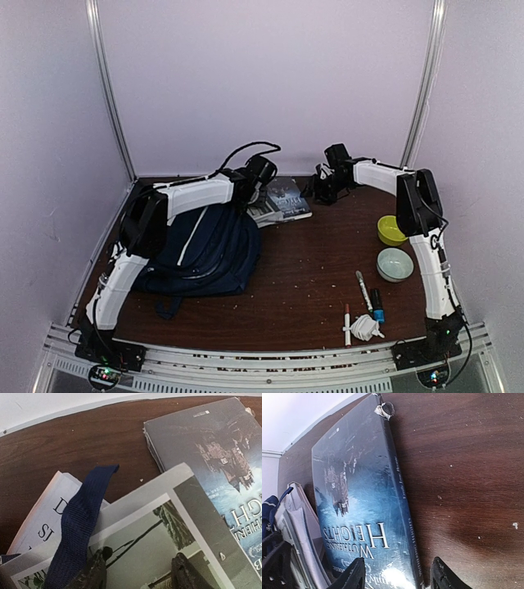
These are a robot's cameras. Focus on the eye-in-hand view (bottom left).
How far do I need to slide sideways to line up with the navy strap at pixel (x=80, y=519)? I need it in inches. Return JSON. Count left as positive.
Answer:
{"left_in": 1.4}
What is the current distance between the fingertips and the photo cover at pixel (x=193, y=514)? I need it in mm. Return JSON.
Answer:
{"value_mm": 44}
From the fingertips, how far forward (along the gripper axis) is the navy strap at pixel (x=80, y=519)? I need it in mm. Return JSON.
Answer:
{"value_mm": 14}
